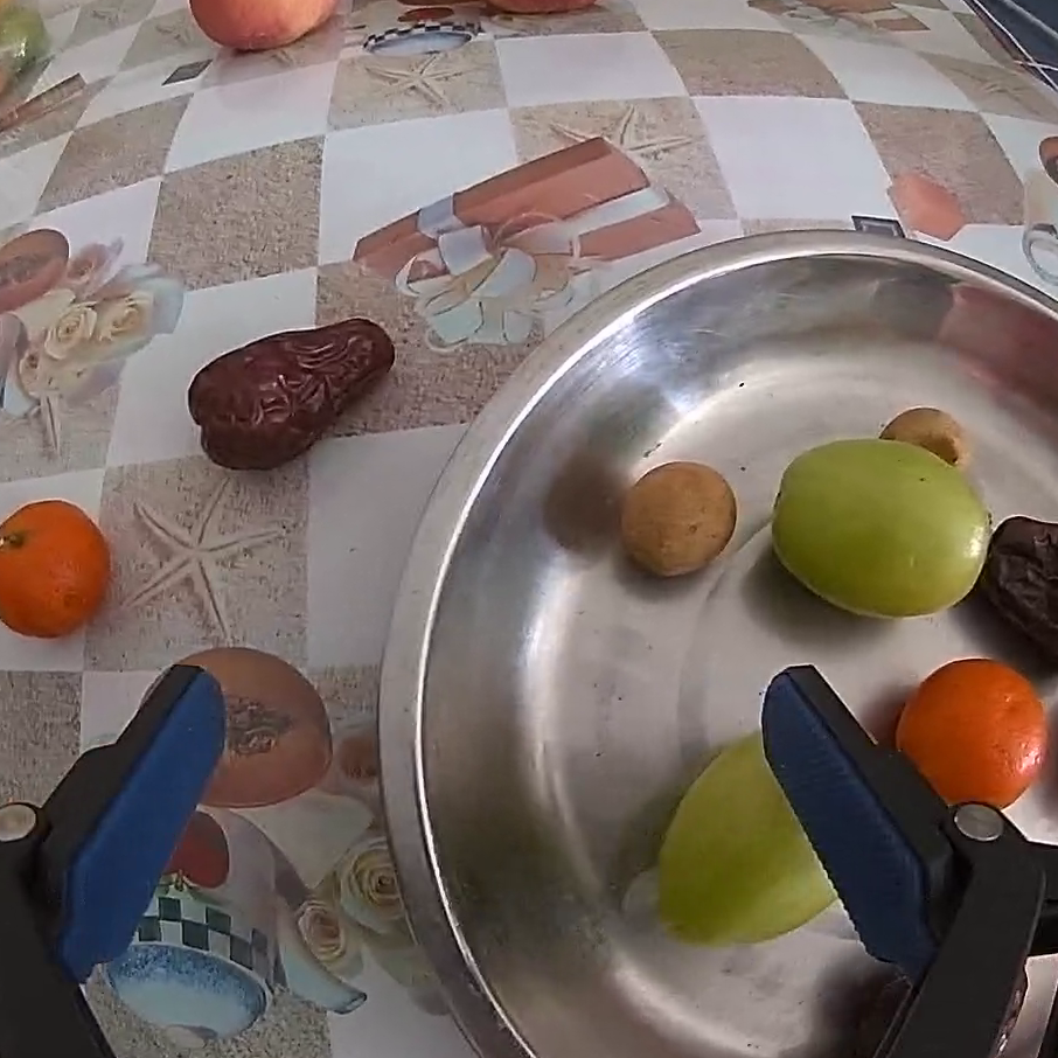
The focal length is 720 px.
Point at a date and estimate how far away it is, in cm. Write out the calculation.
Pixel: (291, 394)
Edges: (271, 335), (317, 440)
Size in pixels = √((317 - 271)² + (440 - 335)²) = 115 px
Real size ≈ 2.9 cm
Distance = focal length · real size / size in pixels = 720 · 2.9 / 115 = 18.2 cm
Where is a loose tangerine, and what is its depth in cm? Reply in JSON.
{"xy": [46, 569], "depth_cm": 15.3}
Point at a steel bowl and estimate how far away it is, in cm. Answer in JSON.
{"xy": [493, 516], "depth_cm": 14.8}
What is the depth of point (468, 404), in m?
0.191
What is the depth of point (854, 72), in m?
0.233
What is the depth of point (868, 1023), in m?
0.112
